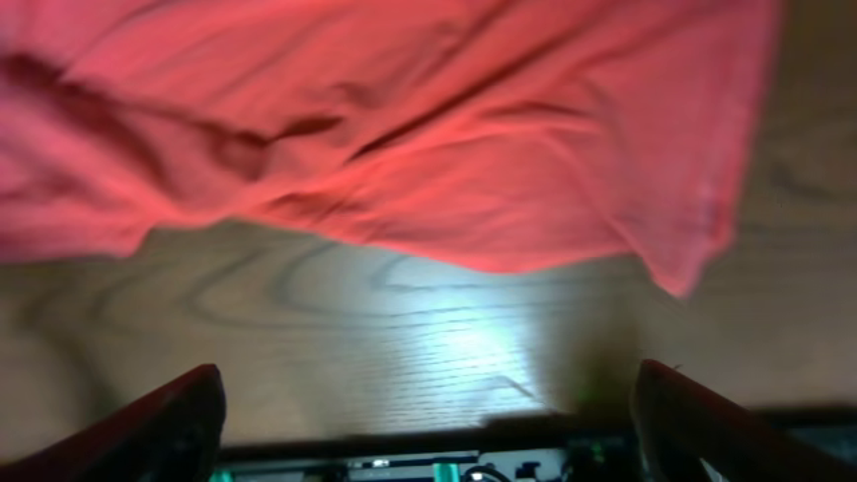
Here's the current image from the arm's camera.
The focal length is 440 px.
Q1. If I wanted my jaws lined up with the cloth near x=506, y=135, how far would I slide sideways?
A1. Approximately 0.060 m right.

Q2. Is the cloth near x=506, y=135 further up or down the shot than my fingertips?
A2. The cloth near x=506, y=135 is further up in the shot.

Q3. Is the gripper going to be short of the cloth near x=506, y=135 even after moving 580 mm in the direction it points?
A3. No

